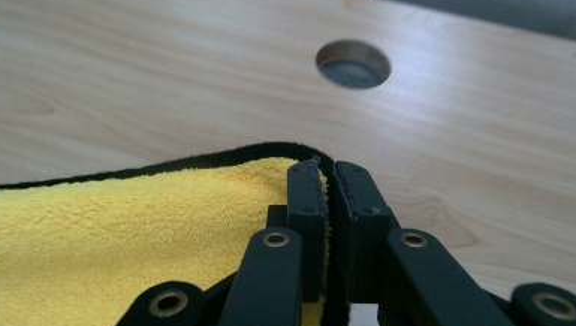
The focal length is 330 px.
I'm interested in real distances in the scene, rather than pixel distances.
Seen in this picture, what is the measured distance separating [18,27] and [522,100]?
334mm

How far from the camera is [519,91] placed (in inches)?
8.02

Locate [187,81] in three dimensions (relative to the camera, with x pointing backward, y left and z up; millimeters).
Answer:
(-201, 61, 50)

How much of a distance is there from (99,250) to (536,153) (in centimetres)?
21.3

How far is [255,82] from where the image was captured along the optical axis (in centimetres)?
20.2

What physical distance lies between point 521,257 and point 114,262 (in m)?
0.165

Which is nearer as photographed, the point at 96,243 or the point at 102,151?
the point at 96,243

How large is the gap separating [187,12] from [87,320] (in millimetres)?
218

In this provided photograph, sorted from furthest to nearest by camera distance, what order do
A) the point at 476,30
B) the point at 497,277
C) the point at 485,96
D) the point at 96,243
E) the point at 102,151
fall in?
1. the point at 476,30
2. the point at 485,96
3. the point at 102,151
4. the point at 497,277
5. the point at 96,243

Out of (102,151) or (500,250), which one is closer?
(500,250)

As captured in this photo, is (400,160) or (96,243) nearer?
(96,243)

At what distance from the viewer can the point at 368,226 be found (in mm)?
73

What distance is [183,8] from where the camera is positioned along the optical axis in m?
0.243

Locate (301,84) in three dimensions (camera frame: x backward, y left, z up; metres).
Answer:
(-0.202, -0.008, 0.049)

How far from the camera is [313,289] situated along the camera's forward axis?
0.076m

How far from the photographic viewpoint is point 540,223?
15.4cm

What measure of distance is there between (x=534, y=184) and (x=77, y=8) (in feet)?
1.039

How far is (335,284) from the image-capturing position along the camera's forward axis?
3.38 inches

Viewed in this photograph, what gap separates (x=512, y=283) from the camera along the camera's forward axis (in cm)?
13.8

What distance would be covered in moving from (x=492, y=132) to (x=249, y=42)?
0.538 ft

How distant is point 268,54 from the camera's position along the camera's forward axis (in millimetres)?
217

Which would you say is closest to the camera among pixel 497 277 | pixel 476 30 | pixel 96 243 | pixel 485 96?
pixel 96 243

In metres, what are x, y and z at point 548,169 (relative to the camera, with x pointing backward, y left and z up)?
(-0.172, -0.142, -0.004)
